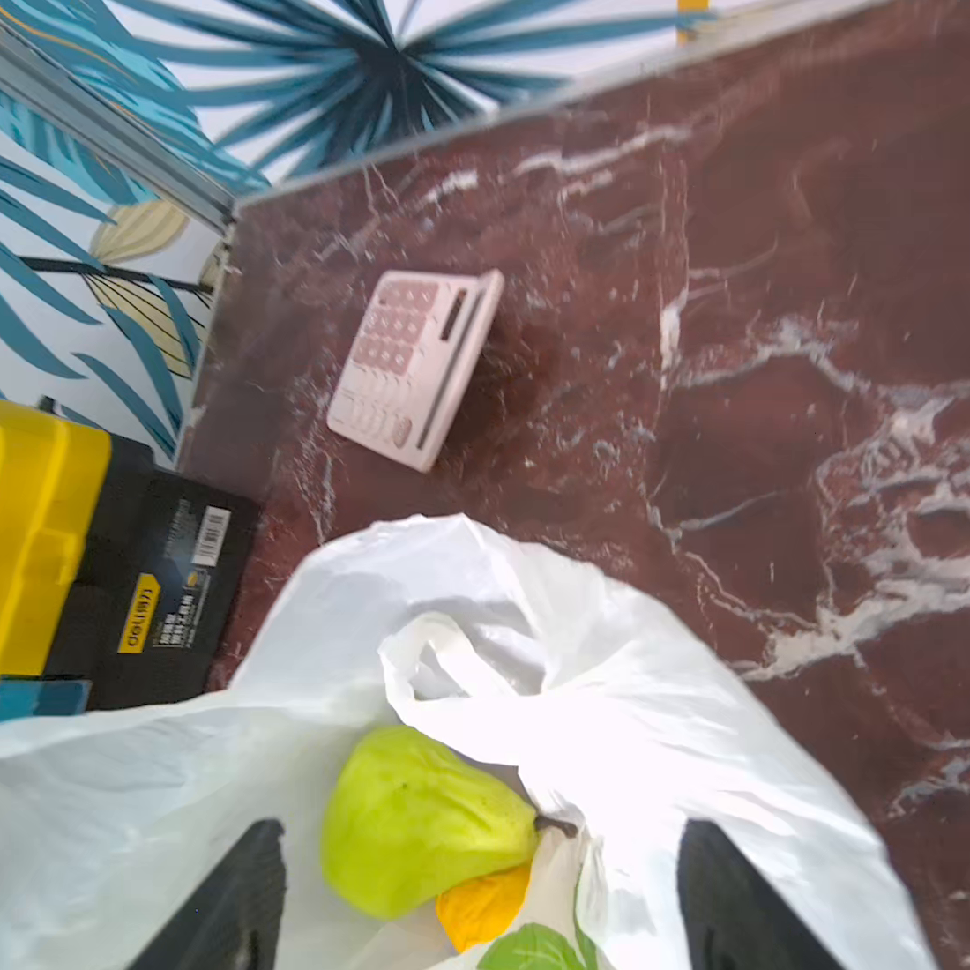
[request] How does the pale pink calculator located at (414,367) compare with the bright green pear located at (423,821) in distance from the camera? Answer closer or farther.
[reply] farther
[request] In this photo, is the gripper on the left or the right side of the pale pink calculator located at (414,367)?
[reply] right
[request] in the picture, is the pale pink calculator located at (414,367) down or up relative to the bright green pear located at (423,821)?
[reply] up
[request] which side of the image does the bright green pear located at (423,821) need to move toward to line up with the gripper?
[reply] right
